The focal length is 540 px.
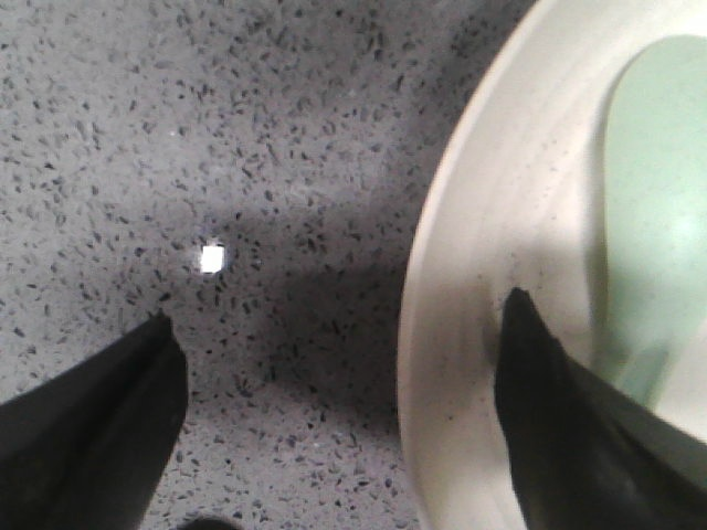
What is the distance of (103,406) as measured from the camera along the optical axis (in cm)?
8.1

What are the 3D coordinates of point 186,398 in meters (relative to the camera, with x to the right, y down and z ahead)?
(-0.034, 0.032, 0.111)

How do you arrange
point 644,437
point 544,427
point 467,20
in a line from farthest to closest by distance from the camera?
point 467,20
point 544,427
point 644,437

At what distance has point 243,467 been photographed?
0.14 meters

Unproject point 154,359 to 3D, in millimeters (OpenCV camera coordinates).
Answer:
(-35, 21, 95)

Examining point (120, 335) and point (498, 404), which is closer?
point (498, 404)

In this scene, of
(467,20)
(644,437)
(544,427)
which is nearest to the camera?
(644,437)

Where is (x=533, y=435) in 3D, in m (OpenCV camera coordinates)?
(0.032, 0.035, 0.098)

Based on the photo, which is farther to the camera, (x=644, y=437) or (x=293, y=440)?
(x=293, y=440)

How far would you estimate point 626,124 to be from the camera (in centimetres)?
12.2

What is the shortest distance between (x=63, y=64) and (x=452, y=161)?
0.10m

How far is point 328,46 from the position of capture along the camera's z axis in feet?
0.42

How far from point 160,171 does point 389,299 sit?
0.07 meters

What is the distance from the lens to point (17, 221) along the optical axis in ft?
0.45

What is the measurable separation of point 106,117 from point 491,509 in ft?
0.43

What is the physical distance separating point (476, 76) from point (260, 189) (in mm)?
59

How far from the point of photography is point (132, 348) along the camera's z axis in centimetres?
9.1

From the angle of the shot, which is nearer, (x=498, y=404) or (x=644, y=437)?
(x=644, y=437)

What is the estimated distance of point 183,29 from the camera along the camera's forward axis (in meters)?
0.13

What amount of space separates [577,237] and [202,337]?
0.10 m

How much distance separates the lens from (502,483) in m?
0.13

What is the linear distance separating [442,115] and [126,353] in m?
0.09

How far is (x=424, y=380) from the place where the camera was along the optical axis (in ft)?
0.36
